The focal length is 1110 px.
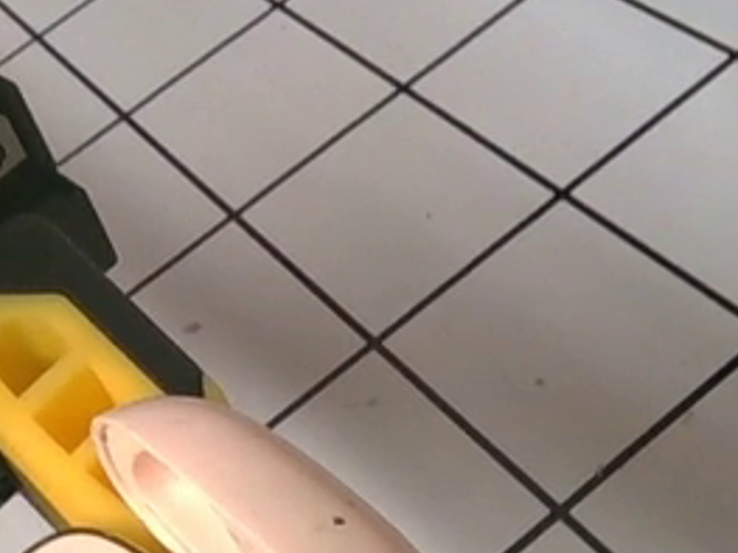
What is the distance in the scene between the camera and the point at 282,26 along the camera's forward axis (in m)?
0.571

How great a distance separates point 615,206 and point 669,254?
3.1 centimetres

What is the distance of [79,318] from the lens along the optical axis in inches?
5.78

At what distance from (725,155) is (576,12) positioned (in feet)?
0.358

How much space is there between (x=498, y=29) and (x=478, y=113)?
0.177 feet

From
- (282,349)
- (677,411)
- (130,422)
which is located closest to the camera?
(130,422)

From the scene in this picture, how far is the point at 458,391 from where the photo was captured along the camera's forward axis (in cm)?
42.2

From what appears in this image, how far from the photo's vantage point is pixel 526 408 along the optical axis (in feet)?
1.354

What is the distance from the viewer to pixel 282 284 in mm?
469

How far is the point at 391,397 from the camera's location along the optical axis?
425 mm

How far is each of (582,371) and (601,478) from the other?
0.142ft

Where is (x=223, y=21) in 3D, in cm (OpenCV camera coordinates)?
(-7.7, -13.4, 58.4)

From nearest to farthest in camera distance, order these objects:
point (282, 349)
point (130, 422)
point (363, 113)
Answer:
point (130, 422) → point (282, 349) → point (363, 113)

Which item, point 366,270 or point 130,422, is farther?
point 366,270

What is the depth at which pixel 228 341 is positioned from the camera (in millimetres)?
457

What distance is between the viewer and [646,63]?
505 millimetres

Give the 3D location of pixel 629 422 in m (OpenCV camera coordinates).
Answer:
(0.090, 0.051, 0.402)

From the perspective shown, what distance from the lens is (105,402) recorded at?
0.144 metres

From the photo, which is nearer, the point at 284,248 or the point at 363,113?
the point at 284,248

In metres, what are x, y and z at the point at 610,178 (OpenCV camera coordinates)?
(0.096, -0.039, 0.470)

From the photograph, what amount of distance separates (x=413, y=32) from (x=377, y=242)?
129 mm

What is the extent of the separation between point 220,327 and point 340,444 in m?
0.080

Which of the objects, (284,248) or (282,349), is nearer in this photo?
(282,349)
